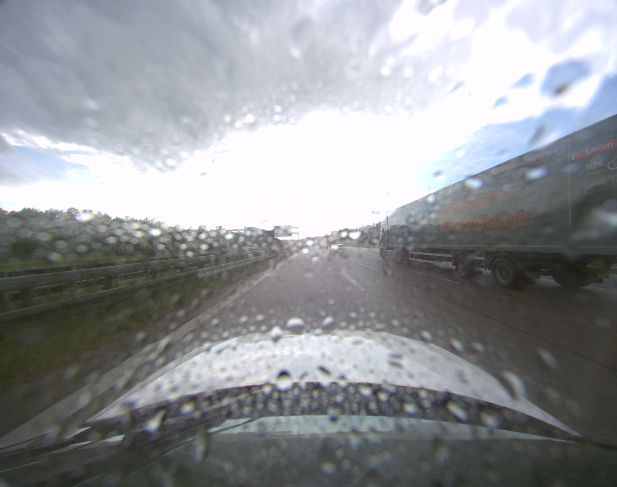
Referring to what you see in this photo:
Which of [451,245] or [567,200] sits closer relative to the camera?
[567,200]

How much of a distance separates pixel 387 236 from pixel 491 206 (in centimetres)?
1137

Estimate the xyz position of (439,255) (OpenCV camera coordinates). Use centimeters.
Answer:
(618, 63, 1129)

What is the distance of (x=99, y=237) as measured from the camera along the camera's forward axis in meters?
54.0

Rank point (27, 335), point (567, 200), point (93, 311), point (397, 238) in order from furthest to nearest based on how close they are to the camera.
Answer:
point (397, 238)
point (567, 200)
point (93, 311)
point (27, 335)

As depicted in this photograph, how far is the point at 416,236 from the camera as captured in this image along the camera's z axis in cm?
1393

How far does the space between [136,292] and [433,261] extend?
12278 millimetres

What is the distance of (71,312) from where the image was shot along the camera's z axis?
11.9 feet

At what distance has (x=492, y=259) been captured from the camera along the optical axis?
26.2 ft

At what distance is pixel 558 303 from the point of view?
5.45 m

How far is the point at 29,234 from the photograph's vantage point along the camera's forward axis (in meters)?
43.8

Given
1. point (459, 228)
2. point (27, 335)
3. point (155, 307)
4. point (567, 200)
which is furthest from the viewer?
point (459, 228)

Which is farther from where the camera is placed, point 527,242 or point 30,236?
point 30,236

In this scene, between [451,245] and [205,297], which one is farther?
[451,245]

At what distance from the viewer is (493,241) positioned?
7.69 m

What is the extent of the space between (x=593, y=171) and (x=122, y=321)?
10025mm

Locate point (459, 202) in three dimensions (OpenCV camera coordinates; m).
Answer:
(6.07, -1.63, 9.56)

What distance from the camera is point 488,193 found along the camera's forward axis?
7978 mm

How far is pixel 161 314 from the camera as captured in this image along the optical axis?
194 inches

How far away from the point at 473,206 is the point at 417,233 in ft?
15.2

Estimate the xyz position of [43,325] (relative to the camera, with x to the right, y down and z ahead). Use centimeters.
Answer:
(-359, 110, 308)

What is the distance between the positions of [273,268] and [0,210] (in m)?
78.7

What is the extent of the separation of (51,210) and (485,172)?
290 feet
